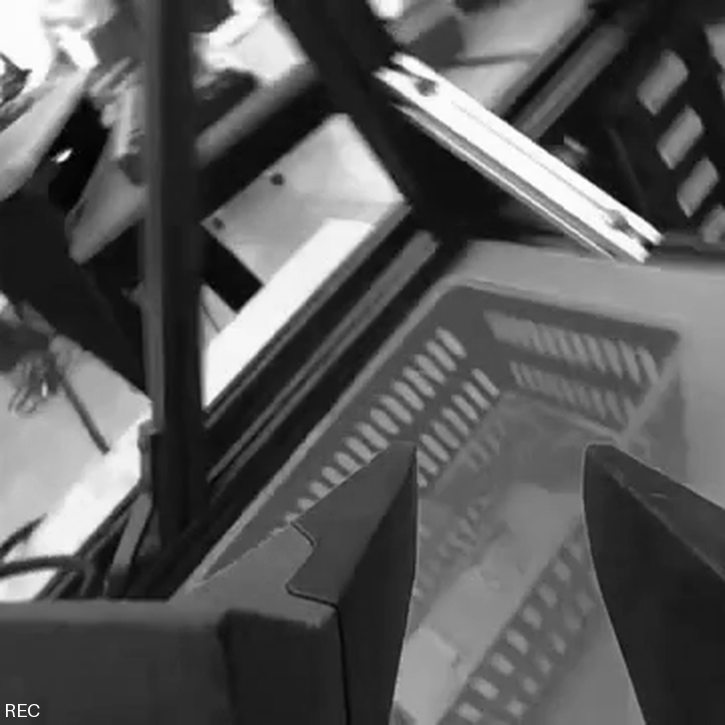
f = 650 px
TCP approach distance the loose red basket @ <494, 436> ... 151 mm.
